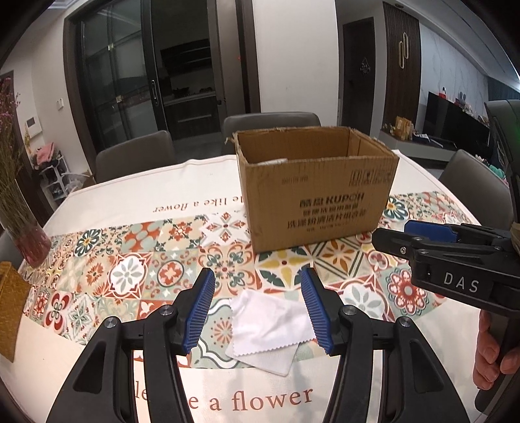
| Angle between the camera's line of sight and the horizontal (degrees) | 40° |
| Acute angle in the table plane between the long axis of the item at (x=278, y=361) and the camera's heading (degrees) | 85° |
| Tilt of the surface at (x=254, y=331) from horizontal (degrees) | 6° |
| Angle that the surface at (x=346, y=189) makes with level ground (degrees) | 90° |
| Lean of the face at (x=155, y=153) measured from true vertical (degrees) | 25° |
